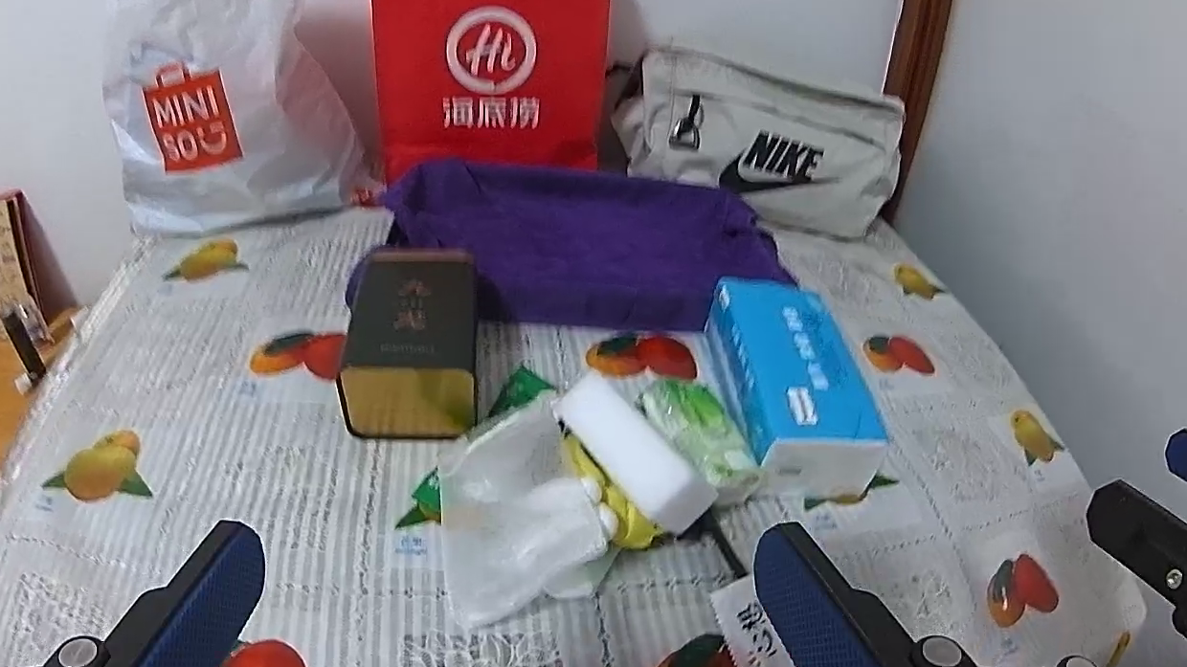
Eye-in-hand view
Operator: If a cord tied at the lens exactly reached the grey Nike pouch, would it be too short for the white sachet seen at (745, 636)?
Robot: no
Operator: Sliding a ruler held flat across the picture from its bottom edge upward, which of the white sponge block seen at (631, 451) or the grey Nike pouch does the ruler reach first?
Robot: the white sponge block
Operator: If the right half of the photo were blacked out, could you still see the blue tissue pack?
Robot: no
